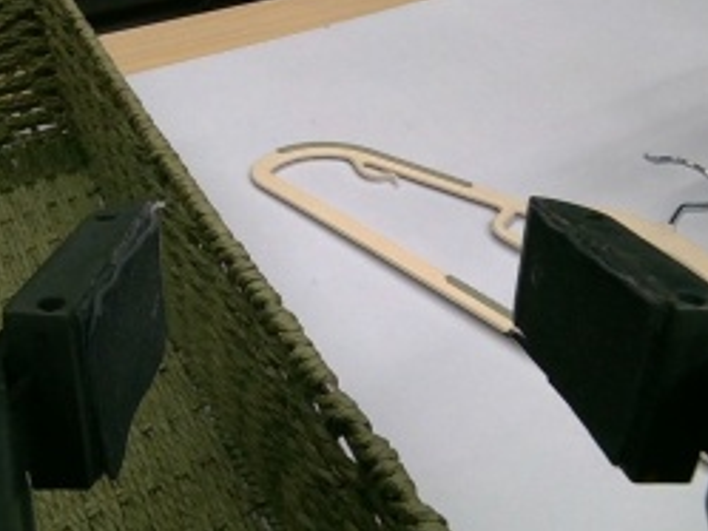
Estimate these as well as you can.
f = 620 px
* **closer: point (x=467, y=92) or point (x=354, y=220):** Point (x=354, y=220)
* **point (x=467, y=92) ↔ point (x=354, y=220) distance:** 16.6cm
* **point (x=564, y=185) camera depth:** 39.3cm
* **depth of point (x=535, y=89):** 46.6cm
